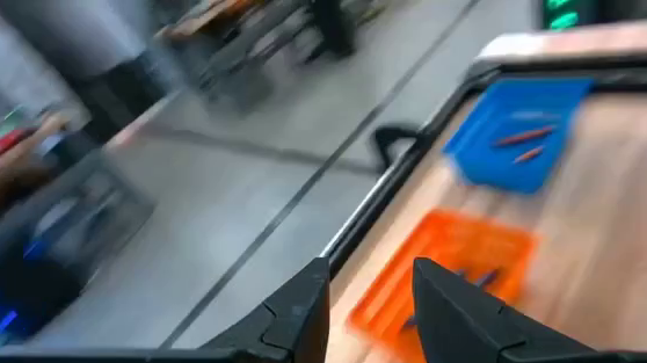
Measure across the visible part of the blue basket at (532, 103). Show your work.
True span ≈ 15.6 cm
Opposite edges: (482, 183), (547, 79)
Apparent span = sqrt((547 - 482)^2 + (183 - 79)^2) = 123 px
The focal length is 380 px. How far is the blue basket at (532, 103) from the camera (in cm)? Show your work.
Depth = focal length * true span / apparent span = 380 * 15.6 / 123 = 48.2 cm
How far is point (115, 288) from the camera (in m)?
2.371
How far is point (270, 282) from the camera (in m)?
1.828
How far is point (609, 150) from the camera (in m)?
0.428
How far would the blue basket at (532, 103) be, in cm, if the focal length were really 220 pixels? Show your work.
Depth = focal length * true span / apparent span = 220 * 15.6 / 123 = 27.9 cm
